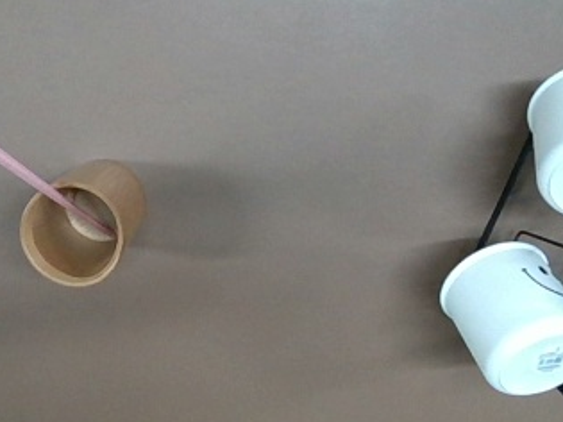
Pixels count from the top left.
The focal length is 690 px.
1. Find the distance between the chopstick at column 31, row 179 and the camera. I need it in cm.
Estimated at 47.2 cm.
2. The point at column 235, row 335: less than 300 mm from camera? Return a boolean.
false
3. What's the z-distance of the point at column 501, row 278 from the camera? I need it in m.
Roughly 0.545 m.
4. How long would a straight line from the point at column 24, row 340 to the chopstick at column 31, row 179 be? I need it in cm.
Roughly 25.9 cm in a straight line.
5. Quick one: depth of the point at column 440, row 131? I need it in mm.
640 mm or so.
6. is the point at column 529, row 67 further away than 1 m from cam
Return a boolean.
false
